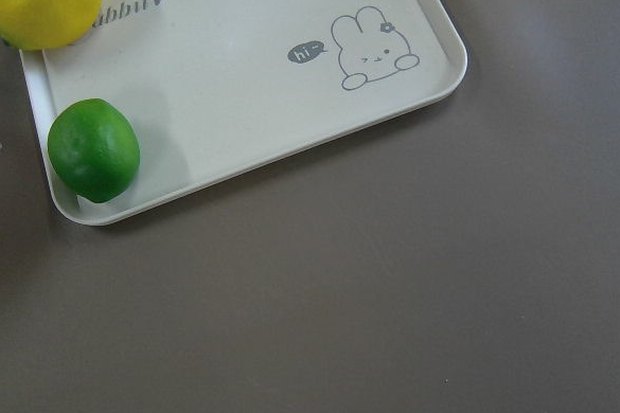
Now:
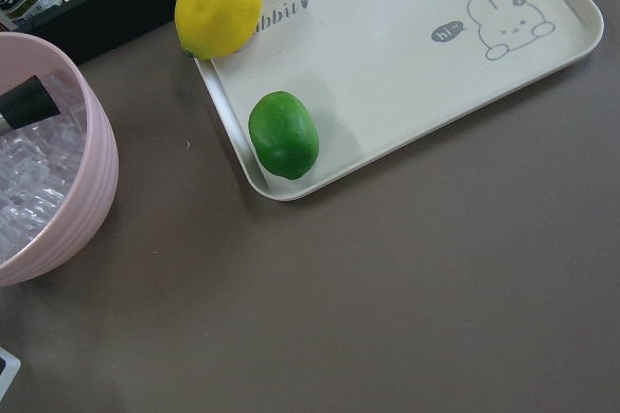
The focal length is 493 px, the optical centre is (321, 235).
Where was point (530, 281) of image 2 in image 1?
[347, 345]
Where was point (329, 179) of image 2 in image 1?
[144, 205]
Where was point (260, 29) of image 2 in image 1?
[103, 22]
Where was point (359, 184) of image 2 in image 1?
[182, 214]
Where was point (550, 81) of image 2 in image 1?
[405, 120]
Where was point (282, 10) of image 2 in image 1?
[131, 3]
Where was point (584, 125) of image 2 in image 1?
[432, 174]
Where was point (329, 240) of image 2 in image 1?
[137, 276]
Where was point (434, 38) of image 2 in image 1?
[290, 58]
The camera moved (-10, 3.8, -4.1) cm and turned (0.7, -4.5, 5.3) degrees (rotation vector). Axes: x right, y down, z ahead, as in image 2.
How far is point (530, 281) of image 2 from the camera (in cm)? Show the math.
Same point in image 1: (347, 345)
Lens distortion: small
Corrected for the turn = (347, 345) rotated by (-0.7, 4.5, -5.3) degrees = (397, 348)
Parallax in x = 397 − 530 = -133 px
Pixels from centre = 397 − 321 = 76 px
Depth = (focal length × move right − pixels from centre × move ahead) ÷ parallax = (493 × (-10) − 76 × (-4.1)) ÷ (-133) = (-4930 − (-311.6)) ÷ (-133) = -4618.4 ÷ (-133) = 34.7 cm
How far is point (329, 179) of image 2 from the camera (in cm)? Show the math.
Same point in image 1: (144, 205)
Lens distortion: small
Corrected for the turn = (144, 205) rotated by (-0.7, 4.5, -5.3) degrees = (185, 226)
Parallax in x = 185 − 329 = -144 px
Pixels from centre = 185 − 321 = -136 px
Depth = (focal length × move right − pixels from centre × move ahead) ÷ parallax = (493 × (-10) − (-136) × (-4.1)) ÷ (-144) = (-4930 − 557.6) ÷ (-144) = -5487.6 ÷ (-144) = 38.1 cm
